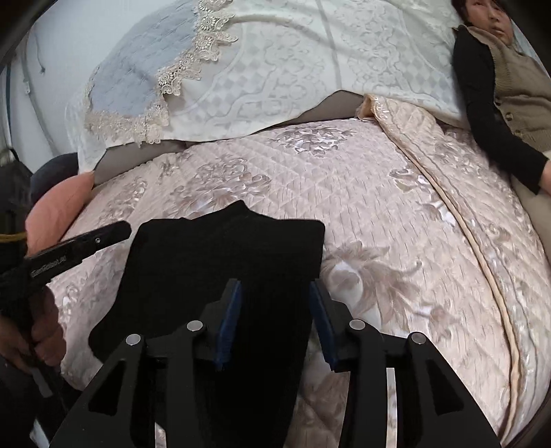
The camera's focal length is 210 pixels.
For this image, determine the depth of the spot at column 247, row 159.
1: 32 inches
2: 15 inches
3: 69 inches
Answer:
2
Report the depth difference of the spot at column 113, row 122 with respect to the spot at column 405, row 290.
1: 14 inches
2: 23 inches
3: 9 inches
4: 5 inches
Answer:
1
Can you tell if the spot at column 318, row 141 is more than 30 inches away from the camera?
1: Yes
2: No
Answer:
2
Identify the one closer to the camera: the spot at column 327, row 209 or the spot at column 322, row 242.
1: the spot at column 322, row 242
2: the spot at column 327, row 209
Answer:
1
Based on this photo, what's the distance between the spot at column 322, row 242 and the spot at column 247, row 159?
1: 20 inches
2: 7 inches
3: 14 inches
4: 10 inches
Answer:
4
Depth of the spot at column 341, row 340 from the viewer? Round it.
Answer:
3 inches.
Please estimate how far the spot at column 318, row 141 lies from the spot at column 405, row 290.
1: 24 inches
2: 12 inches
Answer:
2
